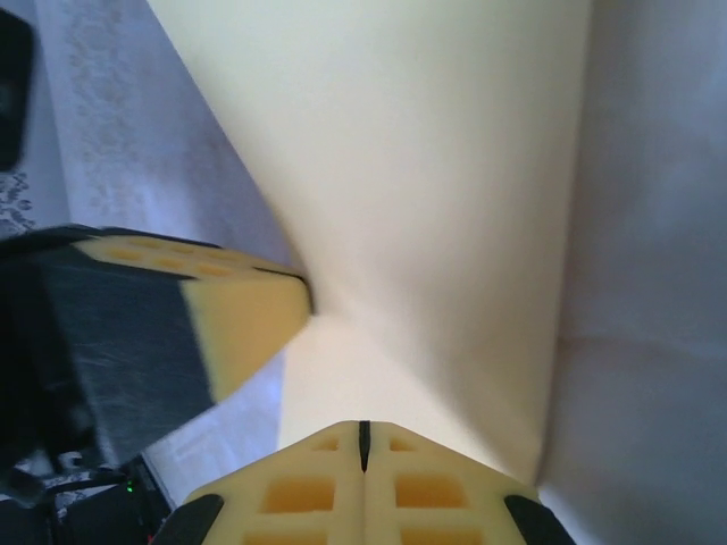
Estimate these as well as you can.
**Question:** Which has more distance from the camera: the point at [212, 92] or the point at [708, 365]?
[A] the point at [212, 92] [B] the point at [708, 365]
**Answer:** A

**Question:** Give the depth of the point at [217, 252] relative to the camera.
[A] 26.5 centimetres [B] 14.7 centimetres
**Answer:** B

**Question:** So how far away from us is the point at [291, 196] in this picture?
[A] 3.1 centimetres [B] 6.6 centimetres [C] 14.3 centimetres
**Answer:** C

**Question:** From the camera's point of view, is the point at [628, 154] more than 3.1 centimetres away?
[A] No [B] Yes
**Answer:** B

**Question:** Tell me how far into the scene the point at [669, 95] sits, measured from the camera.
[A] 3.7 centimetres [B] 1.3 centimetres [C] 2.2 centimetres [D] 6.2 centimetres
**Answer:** D

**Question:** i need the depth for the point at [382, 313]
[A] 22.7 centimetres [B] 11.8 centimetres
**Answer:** B

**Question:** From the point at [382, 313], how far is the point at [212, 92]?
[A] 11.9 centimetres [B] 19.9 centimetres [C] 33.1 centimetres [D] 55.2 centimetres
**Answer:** A

